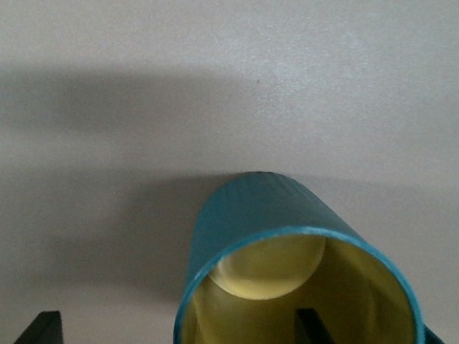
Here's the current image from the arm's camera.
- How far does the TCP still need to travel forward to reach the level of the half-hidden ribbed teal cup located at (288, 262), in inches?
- about 2.4 in
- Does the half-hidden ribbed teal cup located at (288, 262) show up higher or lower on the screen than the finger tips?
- higher
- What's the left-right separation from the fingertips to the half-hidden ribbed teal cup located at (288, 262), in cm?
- right 5.7 cm
